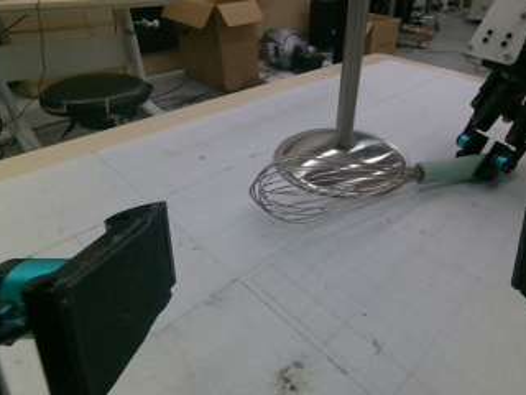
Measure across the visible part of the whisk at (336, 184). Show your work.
True size ≈ 22.9 cm
Edge pixels: (250, 194), (474, 169)
Size in the image = √((474 − 250)² + (194 − 169)²) = 225 px
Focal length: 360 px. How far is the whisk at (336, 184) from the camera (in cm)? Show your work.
Distance from the camera = focal length × true size / size in the image = 360 × 22.9 / 225 = 36.6 cm
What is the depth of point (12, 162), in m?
0.370
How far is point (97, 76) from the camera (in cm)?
120.3
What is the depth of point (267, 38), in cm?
251.1
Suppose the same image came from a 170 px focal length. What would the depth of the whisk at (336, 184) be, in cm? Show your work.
Distance from the camera = focal length × true size / size in the image = 170 × 22.9 / 225 = 17.3 cm
